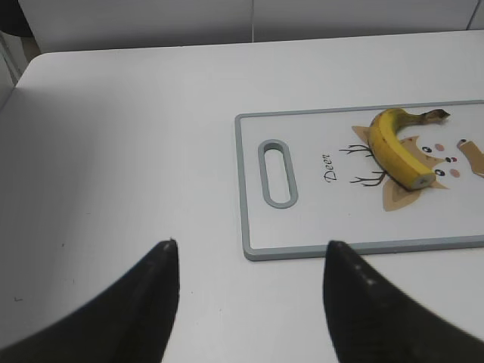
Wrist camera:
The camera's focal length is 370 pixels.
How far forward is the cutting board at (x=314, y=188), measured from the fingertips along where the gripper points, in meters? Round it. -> 0.30 meters
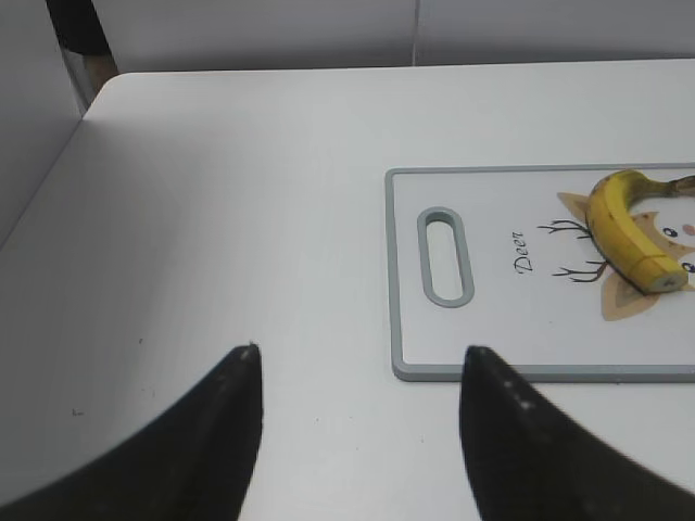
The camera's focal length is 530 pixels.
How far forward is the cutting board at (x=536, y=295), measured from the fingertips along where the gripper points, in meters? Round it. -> 0.28 meters
